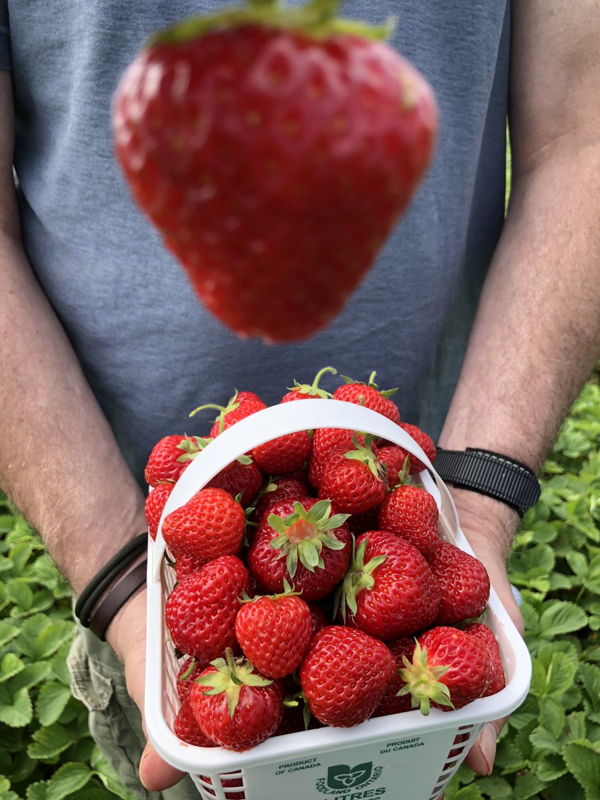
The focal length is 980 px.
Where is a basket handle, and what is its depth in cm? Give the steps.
Location: (283, 425)
Endpoints: (183, 473), (408, 435)
Apparent size = √((408 − 183)² + (473 − 435)²) = 228 px
True size ≈ 10.3 cm
Depth = focal length × true size ÷ apparent size = 980 × 10.3 ÷ 228 = 44.3 cm
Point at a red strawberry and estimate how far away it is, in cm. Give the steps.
Location: (388, 588)
Endpoints: (371, 531), (403, 635)
Apparent size = √((403 − 371)² + (635 − 531)²) = 109 px
True size ≈ 4.9 cm
Depth = focal length × true size ÷ apparent size = 980 × 4.9 ÷ 109 = 44.1 cm
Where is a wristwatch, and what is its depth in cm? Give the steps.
Location: (489, 476)
Endpoints: (435, 456), (539, 493)
Apparent size = √((539 − 435)² + (493 − 456)²) = 110 px
True size ≈ 6.4 cm
Depth = focal length × true size ÷ apparent size = 980 × 6.4 ÷ 110 = 57.0 cm
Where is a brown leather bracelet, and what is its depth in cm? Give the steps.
Location: (117, 599)
Endpoints: (92, 631), (147, 559)
Apparent size = √((147 − 92)² + (631 − 559)²) = 91 px
True size ≈ 4.8 cm
Depth = focal length × true size ÷ apparent size = 980 × 4.8 ÷ 91 = 51.7 cm
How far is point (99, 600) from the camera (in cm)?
52.4
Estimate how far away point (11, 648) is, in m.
0.740
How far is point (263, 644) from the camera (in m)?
0.416
